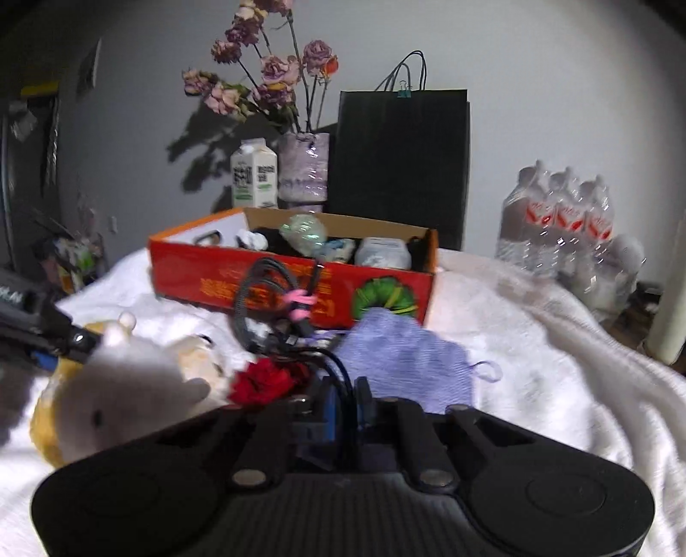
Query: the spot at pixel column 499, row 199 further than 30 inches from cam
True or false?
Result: False
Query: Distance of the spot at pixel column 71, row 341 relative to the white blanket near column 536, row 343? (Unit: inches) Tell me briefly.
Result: approx 13.8 inches
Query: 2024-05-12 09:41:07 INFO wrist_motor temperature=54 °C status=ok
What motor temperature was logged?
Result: 54 °C
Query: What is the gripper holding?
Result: Nothing that can be clearly seen
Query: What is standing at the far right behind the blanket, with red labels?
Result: Clear plastic bottles
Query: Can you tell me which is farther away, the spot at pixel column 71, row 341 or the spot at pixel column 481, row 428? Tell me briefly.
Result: The spot at pixel column 71, row 341, by depth.
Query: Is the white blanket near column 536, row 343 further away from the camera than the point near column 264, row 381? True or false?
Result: True
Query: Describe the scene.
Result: A white blanket covers a surface holding an open red box of assorted items, a plush toy, a blue-grey cloth and a coiled black cable. Behind the box are a vase of flowers, a carton and a tall black paper bag, with clear bottles to the right. A black gripper fills the bottom of the view.
